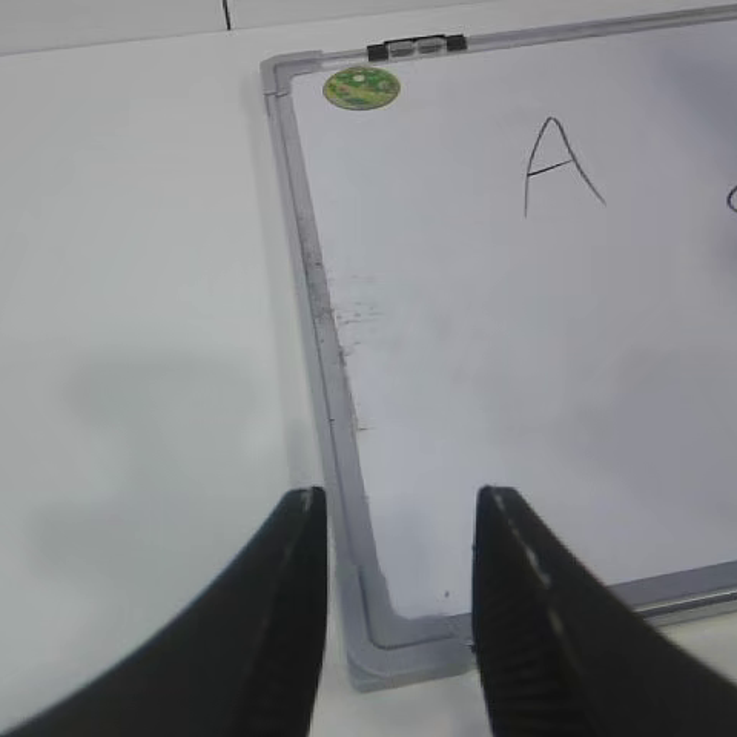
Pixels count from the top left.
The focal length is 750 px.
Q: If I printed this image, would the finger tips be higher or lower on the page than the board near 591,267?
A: Lower.
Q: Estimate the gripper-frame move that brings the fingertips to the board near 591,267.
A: Right: 0.117 m / down: 0.045 m / forward: 0.330 m.
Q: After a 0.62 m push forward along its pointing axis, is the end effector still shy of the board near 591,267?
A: No.
